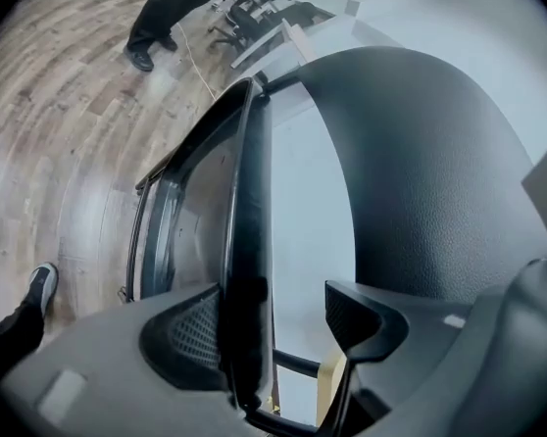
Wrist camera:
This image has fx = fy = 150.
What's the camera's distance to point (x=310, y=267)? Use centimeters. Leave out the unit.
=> 92.4
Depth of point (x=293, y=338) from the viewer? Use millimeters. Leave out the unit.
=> 891
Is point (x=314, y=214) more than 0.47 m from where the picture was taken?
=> Yep
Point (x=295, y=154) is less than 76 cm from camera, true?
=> Nope
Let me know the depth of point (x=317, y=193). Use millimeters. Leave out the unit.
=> 968
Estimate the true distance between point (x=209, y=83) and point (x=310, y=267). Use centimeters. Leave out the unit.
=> 167.2
